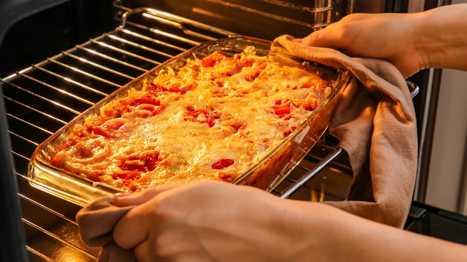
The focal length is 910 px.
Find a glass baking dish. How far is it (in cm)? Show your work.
Pixel: (251, 177)
Edge pixels: (28, 168), (346, 84)
Size in pixels = √((346 - 28)² + (168 - 84)²) = 329 px
Actual size ≈ 32.7 cm
Depth = focal length · actual size / size in pixels = 910 · 32.7 / 329 = 90.4 cm
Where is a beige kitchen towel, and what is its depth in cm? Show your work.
Pixel: (373, 134)
Edge pixels: (346, 55), (400, 225)
Size in pixels = √((400 - 346)² + (225 - 55)²) = 178 px
Actual size ≈ 18.3 cm
Depth = focal length · actual size / size in pixels = 910 · 18.3 / 178 = 93.6 cm
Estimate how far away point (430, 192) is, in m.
1.140
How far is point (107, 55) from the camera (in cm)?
114.0
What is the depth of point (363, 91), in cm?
99.2
